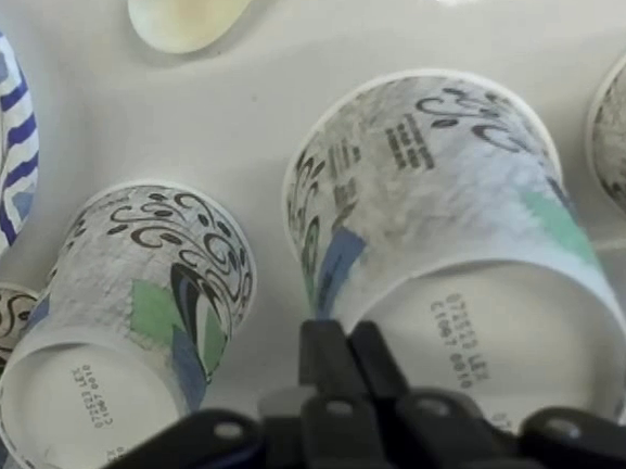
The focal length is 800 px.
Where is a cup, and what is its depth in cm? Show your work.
Pixel: (145, 301)
Edge pixels: (40, 299), (210, 377)
Size in the image = sqrt((210 - 40)**2 + (377 - 299)**2) = 187 px
Real size ~ 6.3 cm
Depth = focal length * real size / size in the image = 800 * 6.3 / 187 = 27.0 cm
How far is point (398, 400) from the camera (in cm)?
13.2
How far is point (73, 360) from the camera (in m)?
0.25
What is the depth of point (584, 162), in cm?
30.7
